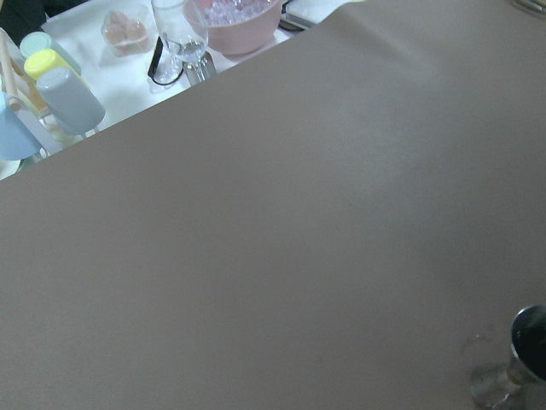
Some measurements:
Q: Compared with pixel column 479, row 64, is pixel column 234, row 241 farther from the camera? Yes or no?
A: no
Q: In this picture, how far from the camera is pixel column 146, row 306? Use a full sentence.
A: The camera sees pixel column 146, row 306 at a depth of 16.3 inches.
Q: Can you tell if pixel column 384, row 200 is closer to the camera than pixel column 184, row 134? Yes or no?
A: yes
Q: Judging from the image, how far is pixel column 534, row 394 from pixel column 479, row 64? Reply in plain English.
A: Straight-line distance, pixel column 534, row 394 to pixel column 479, row 64: 16.3 inches.
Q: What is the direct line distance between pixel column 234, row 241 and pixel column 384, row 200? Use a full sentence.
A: The estimated distance from pixel column 384, row 200 to pixel column 234, row 241 is 6.8 inches.
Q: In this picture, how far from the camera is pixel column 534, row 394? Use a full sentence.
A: The depth at pixel column 534, row 394 is 12.2 inches.
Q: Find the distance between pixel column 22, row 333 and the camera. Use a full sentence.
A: Pixel column 22, row 333 has a depth from the camera of 16.5 inches.
